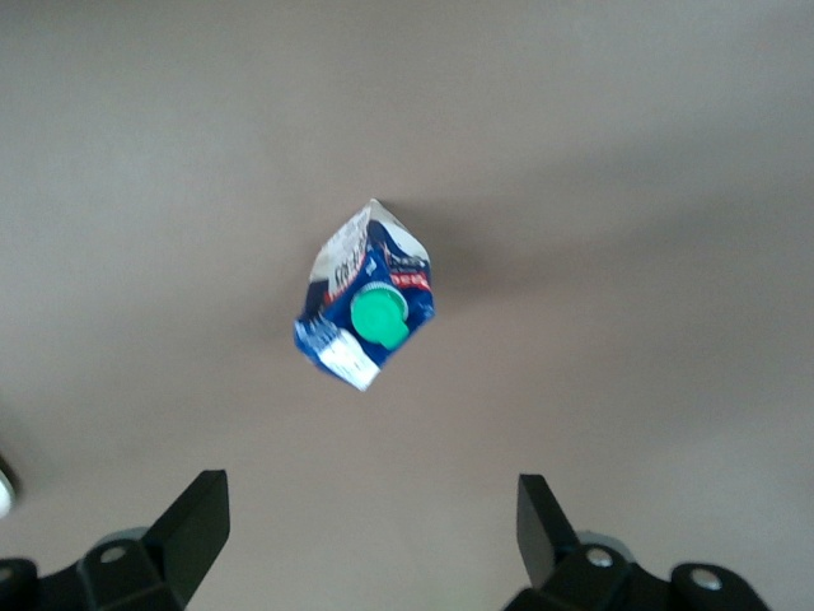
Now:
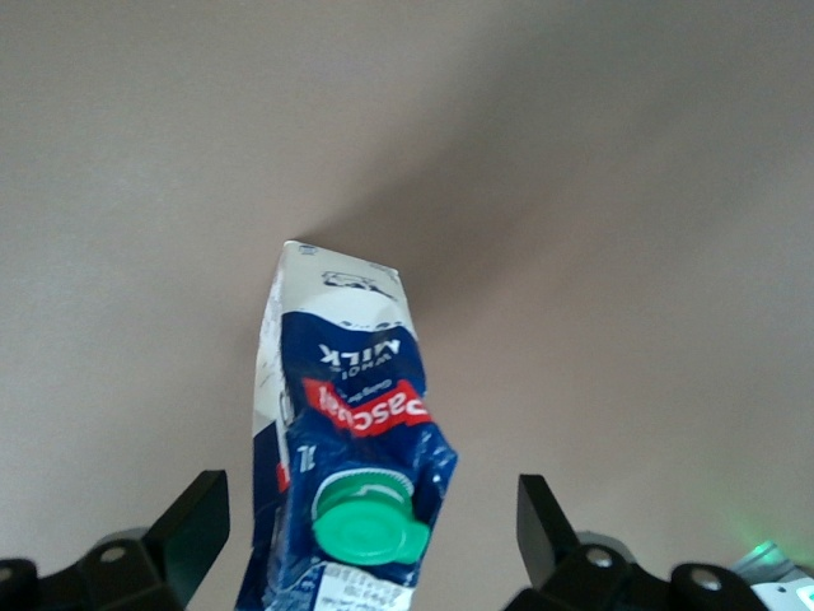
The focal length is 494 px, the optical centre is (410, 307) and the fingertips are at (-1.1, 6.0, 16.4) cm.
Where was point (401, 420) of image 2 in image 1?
[416, 286]
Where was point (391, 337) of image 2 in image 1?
[421, 261]
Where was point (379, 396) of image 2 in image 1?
[407, 273]
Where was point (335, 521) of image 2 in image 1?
[367, 302]
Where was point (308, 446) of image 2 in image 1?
[374, 262]
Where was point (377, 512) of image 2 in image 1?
[390, 307]
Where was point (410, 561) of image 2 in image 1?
[388, 347]
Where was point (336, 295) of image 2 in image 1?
[399, 230]
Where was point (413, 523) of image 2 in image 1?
[403, 324]
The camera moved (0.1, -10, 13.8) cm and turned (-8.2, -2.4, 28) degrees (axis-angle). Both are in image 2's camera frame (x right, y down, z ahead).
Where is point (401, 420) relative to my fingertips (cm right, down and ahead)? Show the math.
Match in image 1: (416, 286)
Lens distortion: small
Without the rotation = (416, 286) rotated by (8.2, 2.4, -28) degrees = (408, 212)
Parallax in y = 212 - 420 = -208 px
Pixels from centre = 212 - 307 = -95 px
Depth = (focal length · move down - pixels from centre · move ahead) / parallax = (494 · (-10) - (-95) · 13.8) / (-208) = (-4940 - (-1311)) / (-208) = -3629 / (-208) = 17.4 cm
Right of the camera = (x - centre x) · depth / focal length = (401 - 410) · 17.4 / 494 = -0.3 cm
Down from the camera = (y - centre y) · depth / focal length = (420 - 307) · 17.4 / 494 = 4.0 cm
From the fingertips = (right, down, depth) - fingertips = (-0.3, 4.0, 17.4) - (-1.1, 6.0, 16.4) = (0.8, -2.0, 1.0) cm
Would the fingertips close on that exact spot? no
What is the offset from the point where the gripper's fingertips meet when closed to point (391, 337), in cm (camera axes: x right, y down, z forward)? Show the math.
Match in image 1: (421, 261)
Lens distortion: small
Without the rotation = (421, 261) rotated by (8.2, 2.4, -28) degrees = (401, 186)
Parallax in y = 186 - 337 = -151 px
Pixels from centre = 186 - 307 = -121 px
Depth = (focal length · move down - pixels from centre · move ahead) / parallax = (494 · (-10) - (-121) · 13.8) / (-151) = (-4940 - (-1669.8)) / (-151) = -3270.2 / (-151) = 21.7 cm
Right of the camera = (x - centre x) · depth / focal length = (391 - 410) · 21.7 / 494 = -0.8 cm
Down from the camera = (y - centre y) · depth / focal length = (337 - 307) · 21.7 / 494 = 1.3 cm
From the fingertips = (right, down, depth) - fingertips = (-0.8, 1.3, 21.7) - (-1.1, 6.0, 16.4) = (0.3, -4.7, 5.3) cm
Would the fingertips close on that exact spot? no
